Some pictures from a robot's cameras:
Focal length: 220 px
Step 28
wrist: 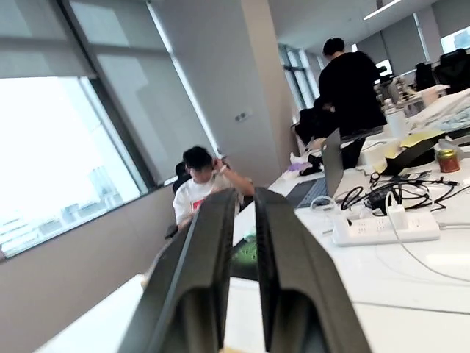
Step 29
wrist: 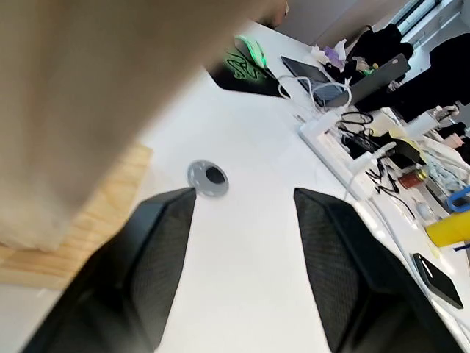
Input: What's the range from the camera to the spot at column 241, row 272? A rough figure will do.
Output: 23 cm
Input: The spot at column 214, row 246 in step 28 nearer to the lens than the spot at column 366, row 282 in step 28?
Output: yep
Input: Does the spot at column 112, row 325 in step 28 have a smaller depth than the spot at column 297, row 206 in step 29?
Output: nope
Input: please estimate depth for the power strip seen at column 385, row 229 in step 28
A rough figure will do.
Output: 54 cm
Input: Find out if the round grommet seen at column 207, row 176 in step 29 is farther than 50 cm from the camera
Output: nope
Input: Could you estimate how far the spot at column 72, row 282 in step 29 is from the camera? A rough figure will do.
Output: 5 cm
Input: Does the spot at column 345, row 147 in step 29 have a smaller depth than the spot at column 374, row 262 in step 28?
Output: nope
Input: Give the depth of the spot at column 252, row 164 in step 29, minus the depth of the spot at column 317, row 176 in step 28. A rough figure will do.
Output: -87 cm
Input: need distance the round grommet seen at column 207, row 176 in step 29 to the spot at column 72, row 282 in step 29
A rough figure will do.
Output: 23 cm
